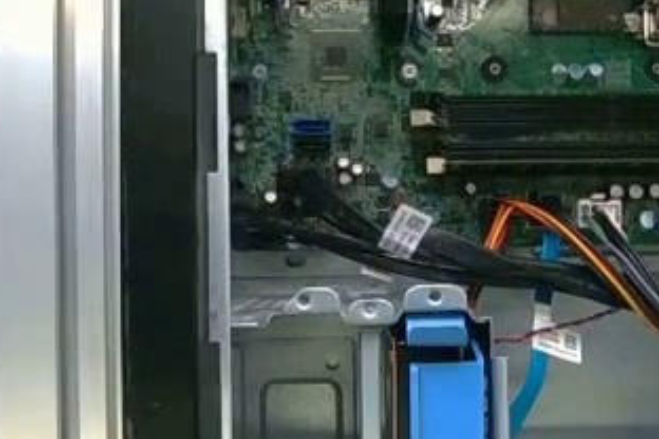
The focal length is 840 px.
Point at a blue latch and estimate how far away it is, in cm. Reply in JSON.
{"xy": [448, 414], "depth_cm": 23.2}
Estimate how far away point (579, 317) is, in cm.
33.6
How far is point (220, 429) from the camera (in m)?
0.218
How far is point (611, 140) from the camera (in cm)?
36.9
